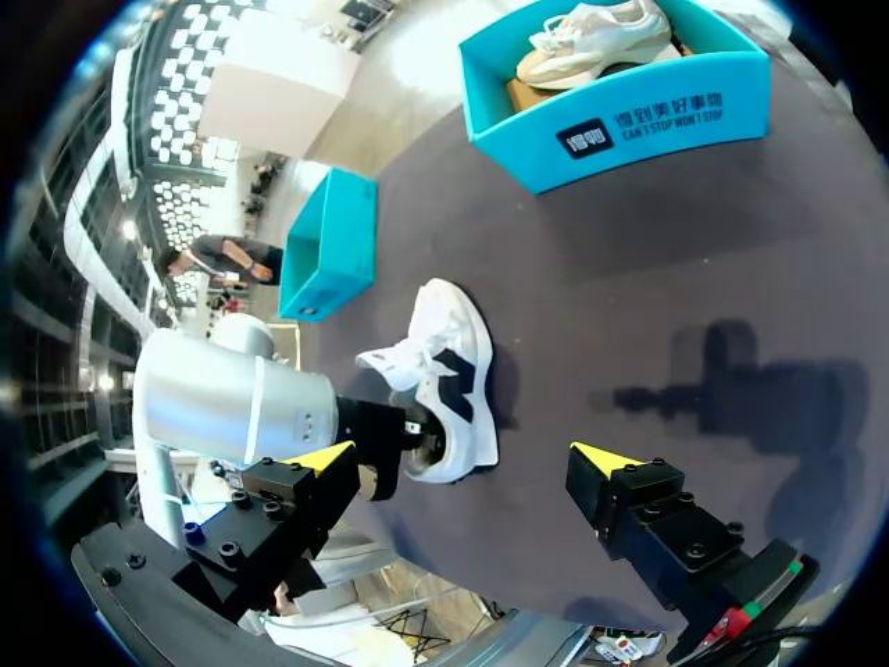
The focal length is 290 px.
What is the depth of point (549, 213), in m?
0.353
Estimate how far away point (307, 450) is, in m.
0.212
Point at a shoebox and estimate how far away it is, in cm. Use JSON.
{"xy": [542, 138], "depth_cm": 25.1}
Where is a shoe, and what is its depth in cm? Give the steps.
Pixel: (446, 353)
Edge pixels: (411, 323), (475, 466)
Span in pixels = sqrt((475 - 411)^2 + (466 - 323)^2) = 157 px
Physical span ≈ 21.8 cm
Depth = focal length * physical span / span in pixels = 290 * 21.8 / 157 = 40.3 cm
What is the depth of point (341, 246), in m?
0.571
